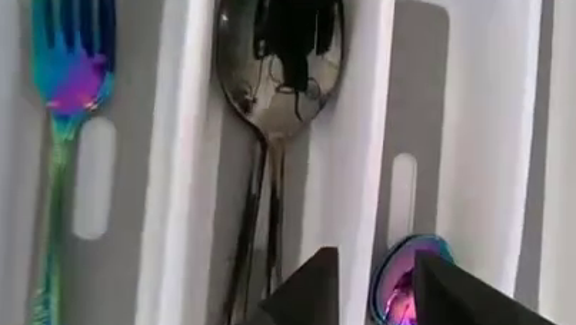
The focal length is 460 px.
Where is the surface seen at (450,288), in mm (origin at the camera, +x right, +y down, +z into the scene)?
(29, 22, 79)

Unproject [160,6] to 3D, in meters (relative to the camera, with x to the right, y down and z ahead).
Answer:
(-0.045, -0.055, 0.175)

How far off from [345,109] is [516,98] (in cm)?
6.5

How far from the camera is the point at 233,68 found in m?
0.162

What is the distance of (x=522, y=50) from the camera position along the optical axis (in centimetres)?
16.8

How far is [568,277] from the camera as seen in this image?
7.73 inches

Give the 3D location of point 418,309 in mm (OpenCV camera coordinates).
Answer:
(28, 31, 95)

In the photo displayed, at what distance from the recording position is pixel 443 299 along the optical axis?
0.079 m

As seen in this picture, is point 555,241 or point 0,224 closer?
point 0,224

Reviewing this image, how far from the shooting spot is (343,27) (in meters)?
0.165

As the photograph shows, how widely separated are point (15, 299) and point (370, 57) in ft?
0.459

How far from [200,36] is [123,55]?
3.4 centimetres

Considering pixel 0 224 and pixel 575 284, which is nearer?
pixel 0 224

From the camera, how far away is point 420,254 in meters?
0.099

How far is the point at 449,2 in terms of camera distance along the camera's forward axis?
197mm

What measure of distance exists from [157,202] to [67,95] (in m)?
0.045

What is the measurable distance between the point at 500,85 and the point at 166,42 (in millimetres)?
126

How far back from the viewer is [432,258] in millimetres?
94

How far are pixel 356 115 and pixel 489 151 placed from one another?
0.199 feet

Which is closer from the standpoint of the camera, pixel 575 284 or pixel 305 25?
pixel 305 25

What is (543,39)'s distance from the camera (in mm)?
210
